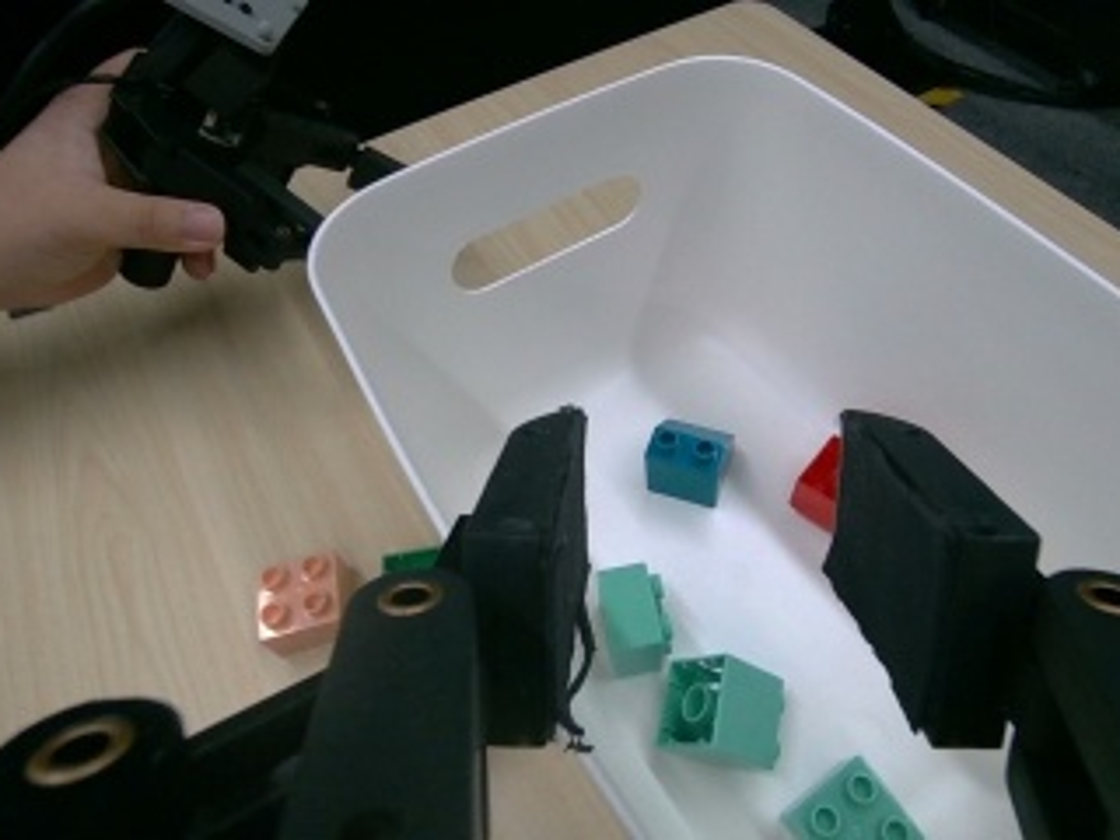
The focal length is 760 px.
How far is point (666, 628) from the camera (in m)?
0.28
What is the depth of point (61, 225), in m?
0.31
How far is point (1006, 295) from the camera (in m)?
0.24
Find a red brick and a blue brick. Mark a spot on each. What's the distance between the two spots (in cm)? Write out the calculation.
Red brick: pixel (817, 481), depth ≈ 31.5 cm
Blue brick: pixel (691, 460), depth ≈ 31.6 cm
Offset across the image ≈ 5.3 cm
Depth offset = 31.6 - 31.5 = 0.1 cm
Distance = √(offset across the image² + depth offset²) = √(5.3² + 0.1²) = 5.3 cm
